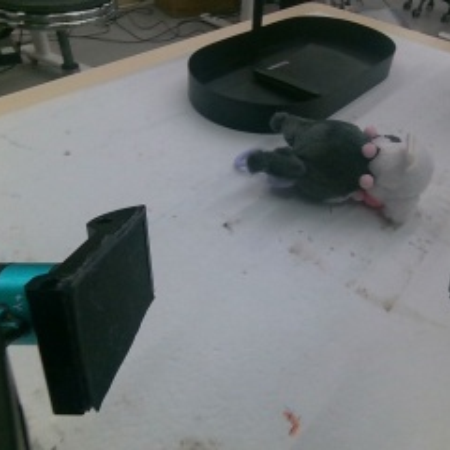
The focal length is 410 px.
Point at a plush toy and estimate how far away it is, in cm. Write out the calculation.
Position in the image: (342, 164)
Edges: (324, 201), (346, 123)
Apparent size = sqrt((346 - 324)**2 + (201 - 123)**2) = 81 px
Real size ~ 5.8 cm
Depth = focal length * real size / apparent size = 410 * 5.8 / 81 = 29.4 cm
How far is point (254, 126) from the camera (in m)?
0.375
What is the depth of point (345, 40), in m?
0.542
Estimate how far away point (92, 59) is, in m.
1.946
